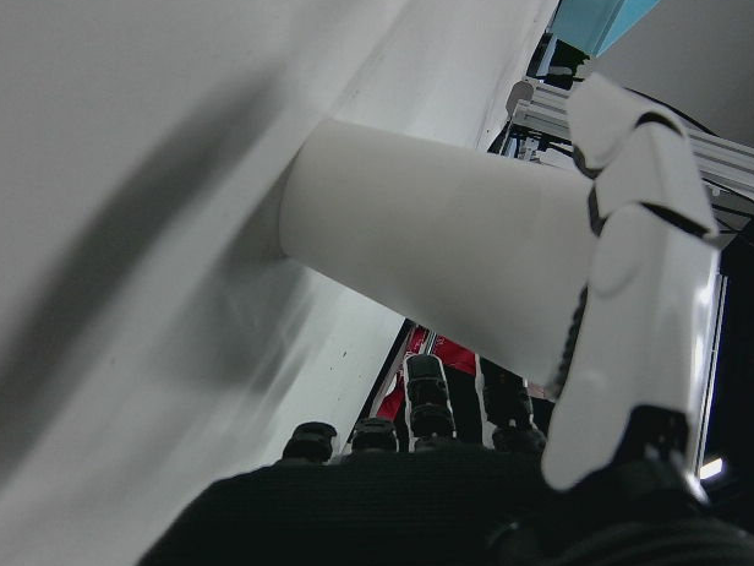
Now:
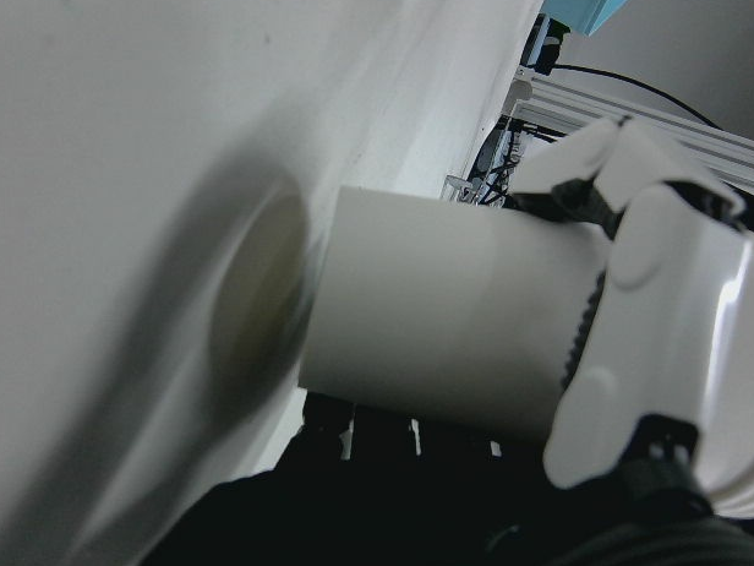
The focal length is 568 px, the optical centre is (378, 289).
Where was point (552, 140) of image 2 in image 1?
[557, 146]
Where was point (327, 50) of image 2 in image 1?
out of view
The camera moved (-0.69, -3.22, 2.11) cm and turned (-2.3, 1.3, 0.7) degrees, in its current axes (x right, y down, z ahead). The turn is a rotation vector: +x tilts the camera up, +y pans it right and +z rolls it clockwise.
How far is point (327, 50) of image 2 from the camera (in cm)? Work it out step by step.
In image 1: out of view, so can't triangulate
Depth: about 13.1 cm
